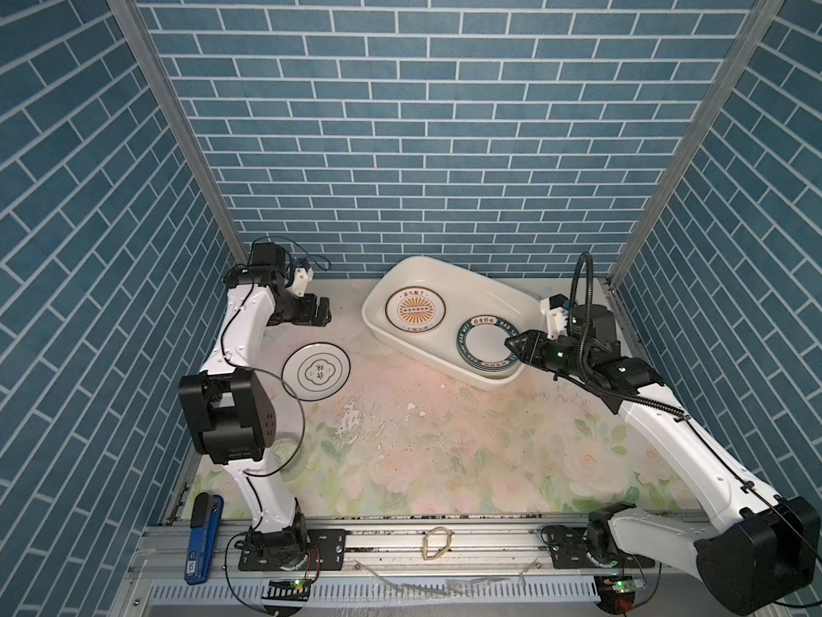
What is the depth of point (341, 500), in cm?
81.8
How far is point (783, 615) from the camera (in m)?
0.698
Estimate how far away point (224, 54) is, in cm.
77.7
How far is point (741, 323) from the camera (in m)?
0.781
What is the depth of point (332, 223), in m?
1.100
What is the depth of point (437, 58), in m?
0.781
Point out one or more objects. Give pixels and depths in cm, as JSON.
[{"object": "orange sunburst plate", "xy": [412, 309], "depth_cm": 113.7}, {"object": "beige rubber band loop", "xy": [425, 537], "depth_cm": 78.3}, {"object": "aluminium base rail", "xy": [158, 551], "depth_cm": 75.9}]
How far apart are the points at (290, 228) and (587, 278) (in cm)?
86.1
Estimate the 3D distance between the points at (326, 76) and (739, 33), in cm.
84.1
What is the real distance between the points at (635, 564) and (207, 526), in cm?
84.5
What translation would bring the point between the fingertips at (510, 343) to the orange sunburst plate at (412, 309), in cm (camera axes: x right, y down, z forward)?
-21.4, -7.5, 34.1
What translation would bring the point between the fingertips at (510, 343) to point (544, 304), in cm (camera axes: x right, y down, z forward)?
5.4, -8.1, -5.2
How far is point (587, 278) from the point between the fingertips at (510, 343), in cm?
25.9
